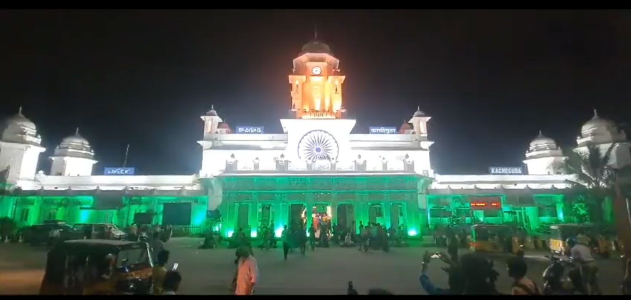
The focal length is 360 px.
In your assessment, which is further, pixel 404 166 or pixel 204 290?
pixel 404 166

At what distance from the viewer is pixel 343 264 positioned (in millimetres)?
13031

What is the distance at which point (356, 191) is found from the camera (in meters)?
27.5

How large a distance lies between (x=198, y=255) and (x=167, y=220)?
5598mm

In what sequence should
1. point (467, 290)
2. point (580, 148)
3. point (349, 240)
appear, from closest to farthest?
point (467, 290) → point (349, 240) → point (580, 148)

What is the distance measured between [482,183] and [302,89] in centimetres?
2000

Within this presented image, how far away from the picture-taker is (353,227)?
24750 millimetres

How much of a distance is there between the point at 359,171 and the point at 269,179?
22.9 ft

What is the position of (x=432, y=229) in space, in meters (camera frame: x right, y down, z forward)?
(8.17, 5.58, 25.03)

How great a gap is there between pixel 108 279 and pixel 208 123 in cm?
3020

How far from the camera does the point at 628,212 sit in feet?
50.6

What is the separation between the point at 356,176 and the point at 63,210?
2148cm

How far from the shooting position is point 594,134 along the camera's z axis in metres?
34.8

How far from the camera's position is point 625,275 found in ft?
27.9

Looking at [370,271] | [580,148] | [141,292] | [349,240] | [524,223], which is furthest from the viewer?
[580,148]

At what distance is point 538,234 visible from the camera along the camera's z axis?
20.9m

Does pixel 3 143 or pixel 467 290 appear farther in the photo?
pixel 3 143

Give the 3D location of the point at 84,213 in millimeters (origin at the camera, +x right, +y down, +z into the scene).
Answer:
(-16584, 4532, 25672)

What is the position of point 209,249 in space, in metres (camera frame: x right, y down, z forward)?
(-5.02, 4.73, 16.91)

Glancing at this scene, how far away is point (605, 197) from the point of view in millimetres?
19188

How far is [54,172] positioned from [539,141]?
5308 centimetres

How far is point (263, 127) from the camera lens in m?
35.1

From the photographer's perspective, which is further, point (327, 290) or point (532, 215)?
point (532, 215)
